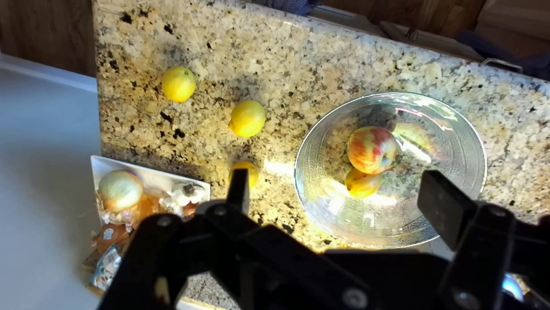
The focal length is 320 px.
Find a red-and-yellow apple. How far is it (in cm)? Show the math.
Location: (373, 147)
Edge pixels: (359, 170), (383, 128)
Apparent size = √((383 - 359)² + (170 - 128)²) = 48 px
True size ≈ 8.0 cm
Distance = focal length × true size / apparent size = 320 × 8.0 / 48 = 53.3 cm
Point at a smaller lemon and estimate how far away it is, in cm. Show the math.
Location: (178, 78)
Edge pixels: (178, 66), (178, 101)
Apparent size = 101 - 66 = 35 px
True size ≈ 6.1 cm
Distance = focal length × true size / apparent size = 320 × 6.1 / 35 = 55.8 cm
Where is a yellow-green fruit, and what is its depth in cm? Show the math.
Location: (363, 183)
Edge pixels: (345, 180), (378, 188)
Apparent size = √((378 - 345)² + (188 - 180)²) = 34 px
True size ≈ 6.0 cm
Distance = focal length × true size / apparent size = 320 × 6.0 / 34 = 56.5 cm
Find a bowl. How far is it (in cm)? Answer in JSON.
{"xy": [379, 221], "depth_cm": 61.5}
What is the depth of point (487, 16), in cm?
110.9
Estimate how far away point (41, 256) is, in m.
0.77
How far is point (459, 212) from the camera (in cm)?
12.7
